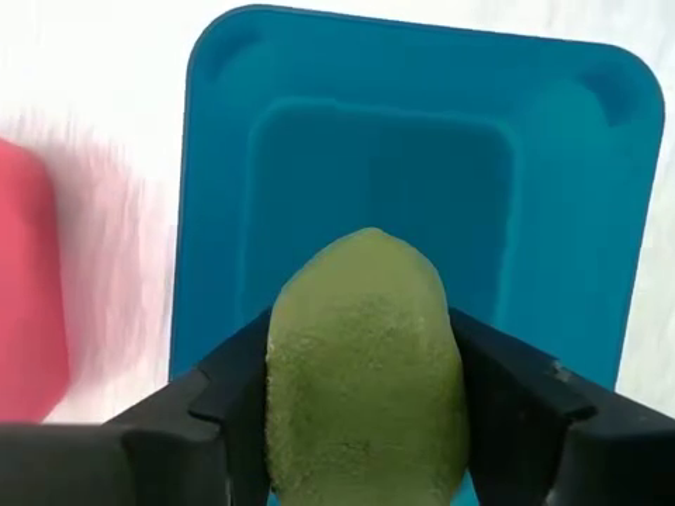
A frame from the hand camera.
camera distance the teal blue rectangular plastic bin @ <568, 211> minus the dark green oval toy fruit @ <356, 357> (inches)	3.1
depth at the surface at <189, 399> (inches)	2.5
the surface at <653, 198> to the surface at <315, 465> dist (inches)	7.5
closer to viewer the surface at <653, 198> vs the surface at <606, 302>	surface at <606, 302>
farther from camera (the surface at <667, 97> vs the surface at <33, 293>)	surface at <667, 97>
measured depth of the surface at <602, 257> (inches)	5.4
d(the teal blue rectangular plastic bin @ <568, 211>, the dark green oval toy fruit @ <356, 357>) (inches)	4.5
